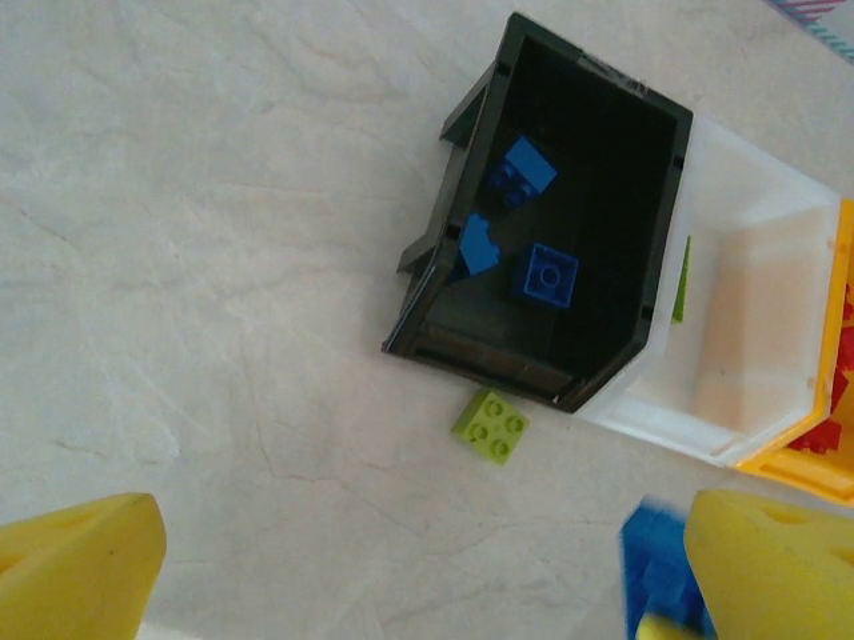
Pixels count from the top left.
In image terms, to be aligned with the gripper, the small lime brick at 490,426 must travel to the left.
Direction to move the gripper sideways, away from the blue brick at 547,272: left.
The vertical direction in the picture that takes the small lime brick at 490,426 to the blue brick at 547,272 is up.
